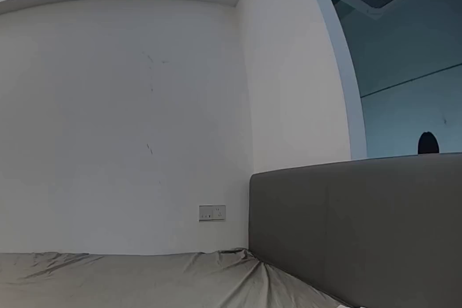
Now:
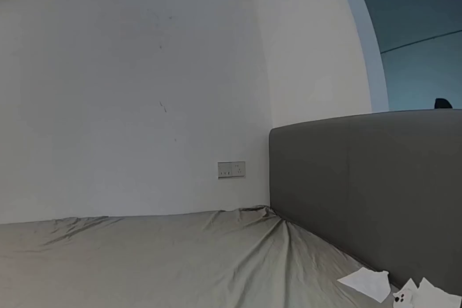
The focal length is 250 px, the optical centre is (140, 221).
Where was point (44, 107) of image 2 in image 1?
[33, 139]
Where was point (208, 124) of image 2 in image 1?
[192, 168]
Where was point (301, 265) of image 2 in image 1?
[281, 306]
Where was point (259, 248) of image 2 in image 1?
[239, 289]
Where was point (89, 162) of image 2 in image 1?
[74, 199]
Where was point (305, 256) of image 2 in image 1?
[284, 296]
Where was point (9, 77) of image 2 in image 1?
[2, 105]
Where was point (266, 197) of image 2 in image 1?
[245, 240]
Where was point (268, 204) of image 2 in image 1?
[246, 247]
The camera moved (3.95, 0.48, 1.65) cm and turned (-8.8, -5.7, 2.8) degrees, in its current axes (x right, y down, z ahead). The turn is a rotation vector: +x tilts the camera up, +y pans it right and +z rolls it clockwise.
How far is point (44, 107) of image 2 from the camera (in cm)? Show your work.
Same point in image 1: (33, 139)
Lens distortion: too large to triangulate
Depth by eye ≈ 140.3 cm
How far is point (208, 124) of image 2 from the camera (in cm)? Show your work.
Same point in image 1: (192, 168)
Lens distortion: too large to triangulate
Depth by eye ≈ 138.5 cm
